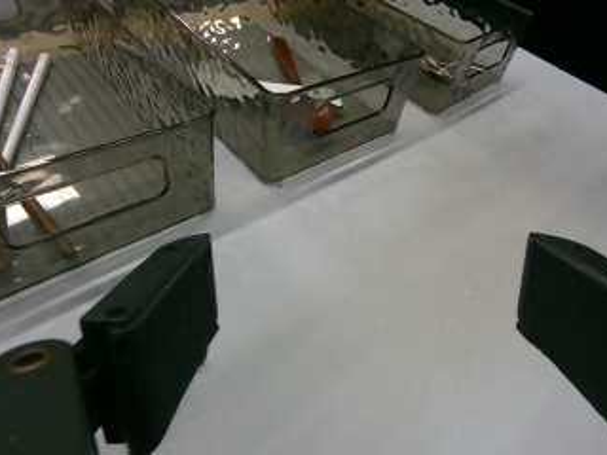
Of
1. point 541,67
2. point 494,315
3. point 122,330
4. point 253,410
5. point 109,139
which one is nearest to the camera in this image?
point 122,330

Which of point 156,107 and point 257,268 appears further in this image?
point 156,107

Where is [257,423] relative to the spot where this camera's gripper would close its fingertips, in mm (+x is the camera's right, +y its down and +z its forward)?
(-41, 88, 89)

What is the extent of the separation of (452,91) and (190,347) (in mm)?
385

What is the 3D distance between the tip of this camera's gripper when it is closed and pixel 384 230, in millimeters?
188

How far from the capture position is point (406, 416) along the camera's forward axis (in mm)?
211

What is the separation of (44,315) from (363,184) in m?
0.22

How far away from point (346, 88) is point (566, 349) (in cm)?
24.2

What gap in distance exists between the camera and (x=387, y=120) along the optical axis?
35.4 cm

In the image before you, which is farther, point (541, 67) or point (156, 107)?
point (541, 67)

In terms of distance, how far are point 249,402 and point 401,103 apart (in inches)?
10.44

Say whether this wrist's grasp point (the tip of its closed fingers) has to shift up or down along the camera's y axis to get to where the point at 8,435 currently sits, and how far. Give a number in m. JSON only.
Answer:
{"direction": "down", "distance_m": 0.017}

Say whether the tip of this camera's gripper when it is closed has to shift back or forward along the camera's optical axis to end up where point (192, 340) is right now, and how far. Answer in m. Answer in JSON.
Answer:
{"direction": "back", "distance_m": 0.024}

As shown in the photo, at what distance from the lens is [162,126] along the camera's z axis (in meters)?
0.31

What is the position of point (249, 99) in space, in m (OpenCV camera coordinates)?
(-0.035, -0.084, 0.274)

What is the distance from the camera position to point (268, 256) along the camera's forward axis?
26.9cm

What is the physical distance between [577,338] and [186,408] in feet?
0.59

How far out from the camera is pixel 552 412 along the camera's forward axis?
0.22 m

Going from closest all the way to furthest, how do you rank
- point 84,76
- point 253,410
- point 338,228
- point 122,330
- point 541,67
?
point 122,330, point 253,410, point 338,228, point 84,76, point 541,67

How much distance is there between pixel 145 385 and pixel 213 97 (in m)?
0.28

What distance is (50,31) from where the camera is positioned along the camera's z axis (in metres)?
0.39

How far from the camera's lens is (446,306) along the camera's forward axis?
258 mm

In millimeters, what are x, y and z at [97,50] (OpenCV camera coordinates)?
(-171, -149, 357)

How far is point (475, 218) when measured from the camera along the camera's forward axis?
31.5cm

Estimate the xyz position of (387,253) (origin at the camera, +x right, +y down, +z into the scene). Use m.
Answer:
(0.059, 0.018, 0.282)

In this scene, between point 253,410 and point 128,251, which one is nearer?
point 253,410

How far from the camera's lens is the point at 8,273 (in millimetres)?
219
